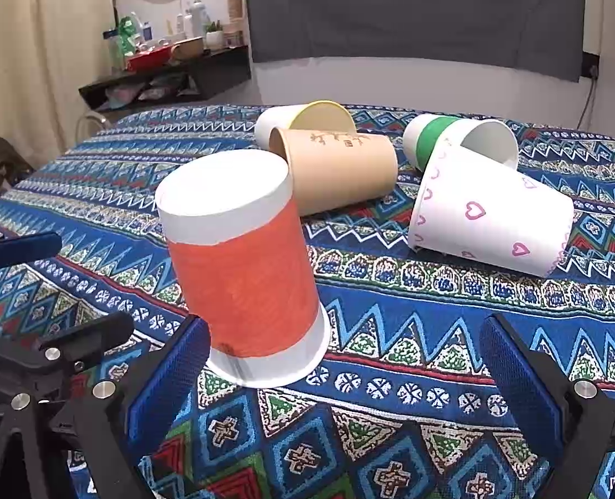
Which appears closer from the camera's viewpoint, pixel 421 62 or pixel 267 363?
pixel 267 363

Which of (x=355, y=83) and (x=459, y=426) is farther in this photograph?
(x=355, y=83)

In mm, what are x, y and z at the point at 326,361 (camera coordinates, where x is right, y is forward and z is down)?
(9, 162, 55)

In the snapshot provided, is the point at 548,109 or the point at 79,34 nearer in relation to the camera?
the point at 548,109

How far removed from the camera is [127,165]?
400 mm

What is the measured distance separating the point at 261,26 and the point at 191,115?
2.365 ft

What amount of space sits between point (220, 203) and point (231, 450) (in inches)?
4.09

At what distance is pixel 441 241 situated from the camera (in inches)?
7.28

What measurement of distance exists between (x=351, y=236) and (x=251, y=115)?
344mm

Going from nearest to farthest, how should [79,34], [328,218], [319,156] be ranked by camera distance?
[319,156]
[328,218]
[79,34]

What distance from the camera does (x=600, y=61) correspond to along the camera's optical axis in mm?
664

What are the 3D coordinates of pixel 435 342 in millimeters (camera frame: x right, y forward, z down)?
(65, 162, 49)

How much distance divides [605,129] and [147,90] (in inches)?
60.66

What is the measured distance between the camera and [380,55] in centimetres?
94.9

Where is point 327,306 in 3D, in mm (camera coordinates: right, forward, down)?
(11, 191, 32)

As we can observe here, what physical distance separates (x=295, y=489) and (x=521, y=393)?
9.3 centimetres

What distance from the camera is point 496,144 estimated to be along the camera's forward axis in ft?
0.763

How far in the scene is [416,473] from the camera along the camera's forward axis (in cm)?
11.1

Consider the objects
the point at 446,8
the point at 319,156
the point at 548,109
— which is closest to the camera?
the point at 319,156

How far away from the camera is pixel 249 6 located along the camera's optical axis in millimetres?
978

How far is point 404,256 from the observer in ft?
0.705

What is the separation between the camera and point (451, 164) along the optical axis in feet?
0.560

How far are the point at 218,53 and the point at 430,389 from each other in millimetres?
1144
